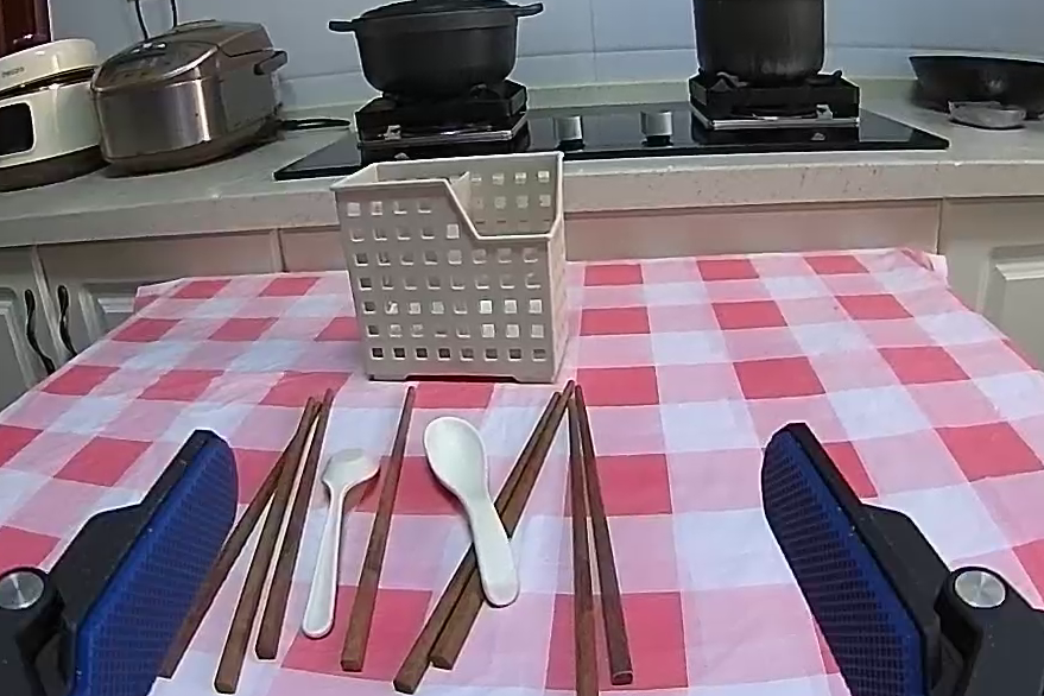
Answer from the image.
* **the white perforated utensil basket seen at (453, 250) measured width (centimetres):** 15
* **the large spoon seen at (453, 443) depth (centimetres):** 41
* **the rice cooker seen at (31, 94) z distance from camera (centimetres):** 102
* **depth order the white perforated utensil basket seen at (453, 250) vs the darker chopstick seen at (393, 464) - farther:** white perforated utensil basket
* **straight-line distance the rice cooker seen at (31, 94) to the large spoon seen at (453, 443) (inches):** 41
